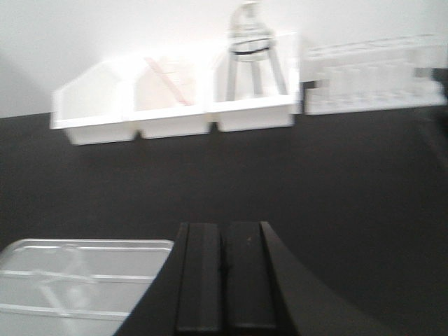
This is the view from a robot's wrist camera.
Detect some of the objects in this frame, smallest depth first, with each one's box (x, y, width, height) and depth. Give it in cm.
1. clear plastic tray: [0, 239, 173, 97]; 38.2 cm
2. white plastic bin: [206, 33, 93, 99]; 59.3 cm
3. white plastic bin: [125, 46, 85, 93]; 74.0 cm
4. white plastic bin: [50, 58, 96, 87]; 75.5 cm

